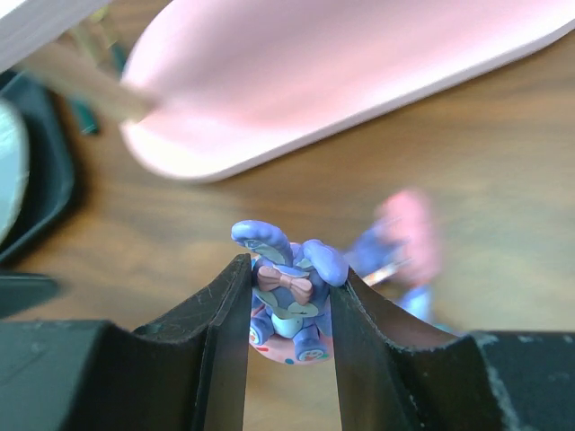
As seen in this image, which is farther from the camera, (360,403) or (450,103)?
(450,103)

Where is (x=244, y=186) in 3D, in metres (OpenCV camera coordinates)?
(-0.042, -0.029, 0.296)

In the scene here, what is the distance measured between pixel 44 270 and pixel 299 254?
1.149ft

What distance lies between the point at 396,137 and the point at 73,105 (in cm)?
33.7

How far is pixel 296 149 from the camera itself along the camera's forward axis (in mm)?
285

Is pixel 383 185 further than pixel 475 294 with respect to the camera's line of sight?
Yes

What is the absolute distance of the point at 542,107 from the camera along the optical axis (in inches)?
8.97

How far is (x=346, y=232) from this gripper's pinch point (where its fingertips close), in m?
0.118

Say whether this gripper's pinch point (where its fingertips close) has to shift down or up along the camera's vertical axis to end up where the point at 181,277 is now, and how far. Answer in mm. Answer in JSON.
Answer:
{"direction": "down", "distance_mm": 30}

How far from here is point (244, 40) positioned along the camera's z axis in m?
0.284

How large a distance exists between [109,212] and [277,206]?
0.180 meters

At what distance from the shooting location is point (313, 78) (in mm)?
258

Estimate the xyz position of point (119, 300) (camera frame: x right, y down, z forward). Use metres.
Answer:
(-0.161, 0.073, 0.324)

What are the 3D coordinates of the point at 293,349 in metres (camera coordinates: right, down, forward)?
(-0.001, 0.059, 0.161)

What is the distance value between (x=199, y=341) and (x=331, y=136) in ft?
0.765

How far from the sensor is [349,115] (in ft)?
0.801

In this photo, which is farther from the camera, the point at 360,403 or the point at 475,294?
the point at 475,294

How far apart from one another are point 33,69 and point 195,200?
0.468 ft

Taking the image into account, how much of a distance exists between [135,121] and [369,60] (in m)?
0.203

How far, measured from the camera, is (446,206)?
0.785 ft

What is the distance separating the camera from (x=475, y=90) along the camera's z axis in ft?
0.800

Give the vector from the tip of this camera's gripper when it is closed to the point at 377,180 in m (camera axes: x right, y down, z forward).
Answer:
(0.062, -0.048, 0.109)

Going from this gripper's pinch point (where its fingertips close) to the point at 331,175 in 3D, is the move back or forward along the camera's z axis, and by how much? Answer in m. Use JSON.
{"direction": "forward", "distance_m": 0.122}

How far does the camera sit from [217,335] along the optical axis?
7.6 centimetres

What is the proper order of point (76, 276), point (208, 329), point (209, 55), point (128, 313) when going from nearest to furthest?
1. point (208, 329)
2. point (209, 55)
3. point (128, 313)
4. point (76, 276)

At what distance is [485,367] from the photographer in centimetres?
3.3

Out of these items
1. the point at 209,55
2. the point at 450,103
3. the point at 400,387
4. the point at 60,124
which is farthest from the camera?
the point at 60,124
